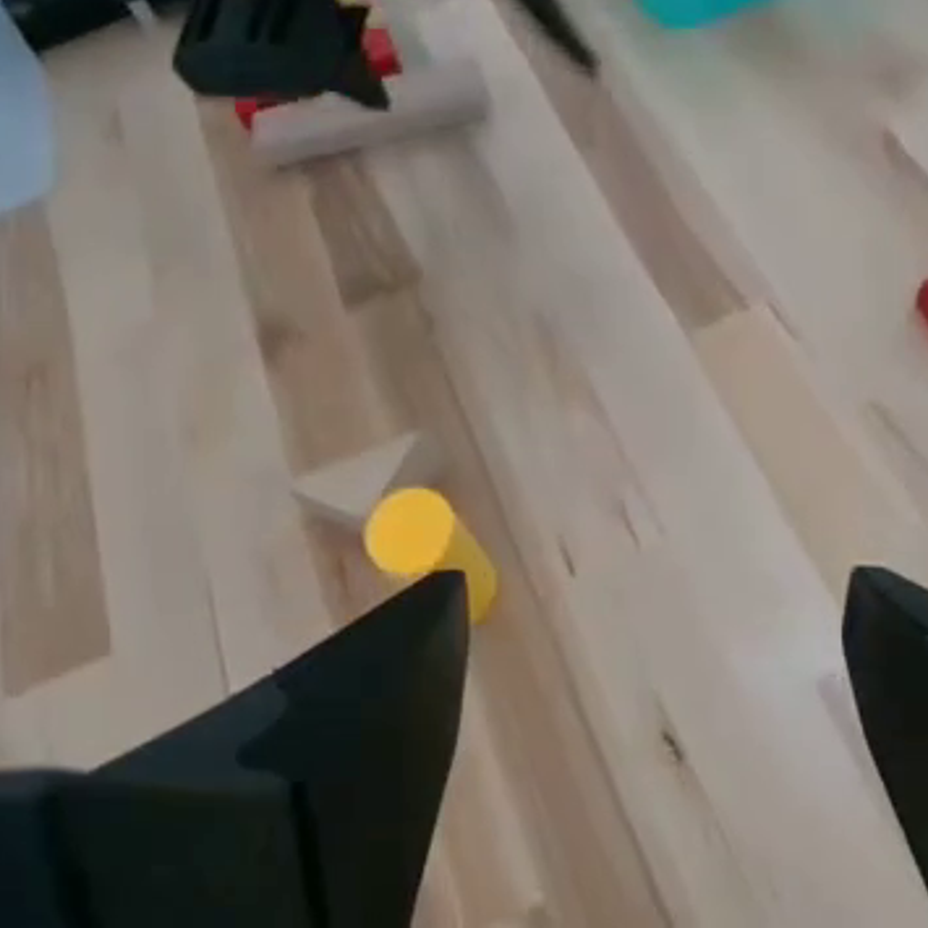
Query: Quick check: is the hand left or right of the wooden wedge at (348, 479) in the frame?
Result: Right
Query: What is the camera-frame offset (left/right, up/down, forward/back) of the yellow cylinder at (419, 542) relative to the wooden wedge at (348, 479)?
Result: 3.6 cm to the right, 1.9 cm down and 5.1 cm back
